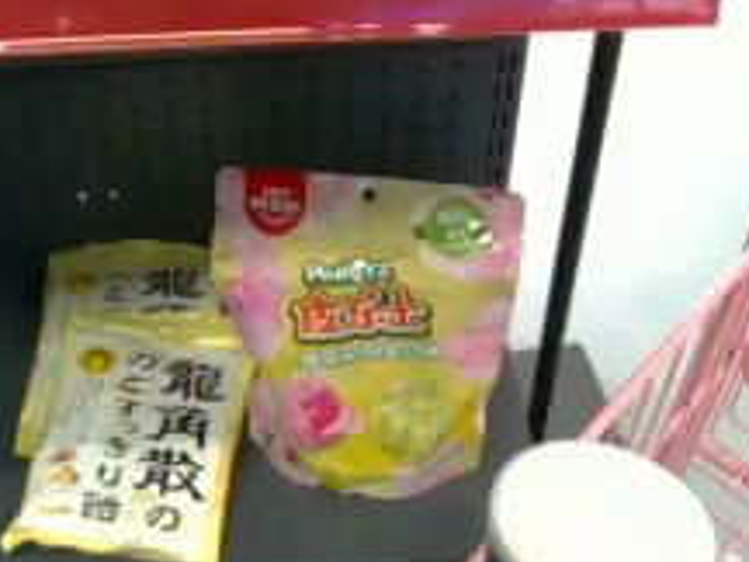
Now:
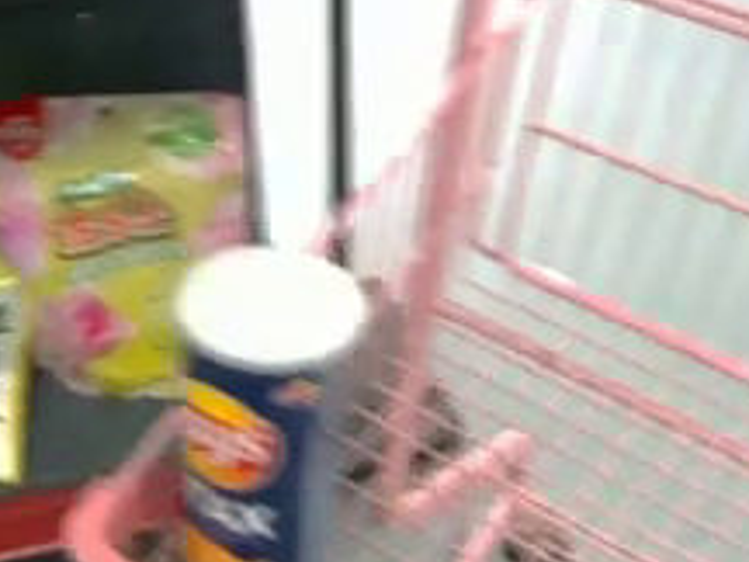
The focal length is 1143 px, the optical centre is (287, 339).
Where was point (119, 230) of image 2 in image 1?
[365, 322]
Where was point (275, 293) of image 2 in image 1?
[625, 527]
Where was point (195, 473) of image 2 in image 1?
out of view
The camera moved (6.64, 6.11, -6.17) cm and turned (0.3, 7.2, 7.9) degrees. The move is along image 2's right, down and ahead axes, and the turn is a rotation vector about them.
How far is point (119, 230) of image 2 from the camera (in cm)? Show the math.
Same point in image 1: (365, 322)
Lens distortion: small
Without the rotation = (365, 322) rotated by (-0.3, -7.2, -7.9) degrees = (219, 327)
Disparity in x = 219 - 119 = 100 px
Pixels from centre = 219 - 287 = -68 px
Depth = (focal length * move right - pixels from centre * move ahead) / disparity = (1143 * 6.64 - (-68) * (-6.17)) / 100 = (7589.52 - 419.56) / 100 = 7169.96 / 100 = 71.7 cm
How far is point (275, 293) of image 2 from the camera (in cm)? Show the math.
Same point in image 1: (625, 527)
Lens distortion: small
Without the rotation = (625, 527) rotated by (-0.3, -7.2, -7.9) degrees = (496, 490)
Disparity in x = 496 - 275 = 221 px
Pixels from centre = 496 - 287 = 209 px
Depth = (focal length * move right - pixels from centre * move ahead) / disparity = (1143 * 6.64 - 209 * (-6.17)) / 221 = (7589.52 - (-1289.53)) / 221 = 8879.05 / 221 = 40.2 cm
